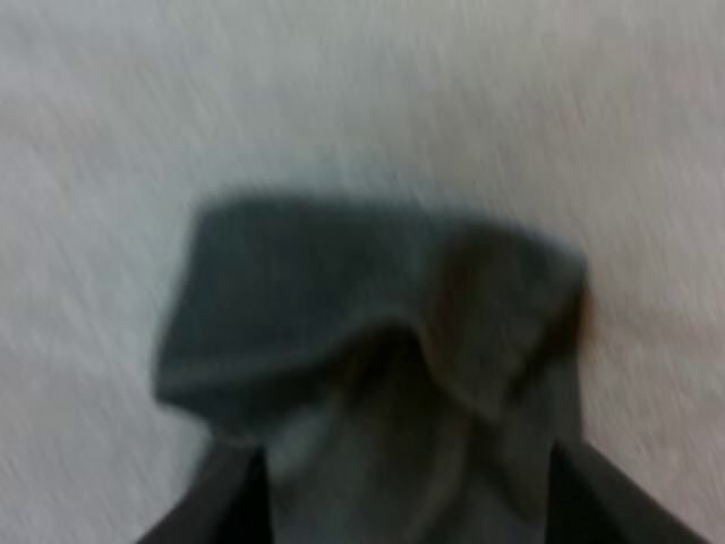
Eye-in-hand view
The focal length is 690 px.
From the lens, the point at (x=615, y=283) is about 32.5 cm away.
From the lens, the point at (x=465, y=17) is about 33.2 cm away.
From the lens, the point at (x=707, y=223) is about 32.7 cm away.
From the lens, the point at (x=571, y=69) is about 33.0 cm away.
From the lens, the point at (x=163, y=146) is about 32.9 cm away.
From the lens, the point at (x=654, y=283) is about 32.6 cm away.
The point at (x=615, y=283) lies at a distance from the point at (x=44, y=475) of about 27.8 cm.
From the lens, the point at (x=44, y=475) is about 31.7 cm away.
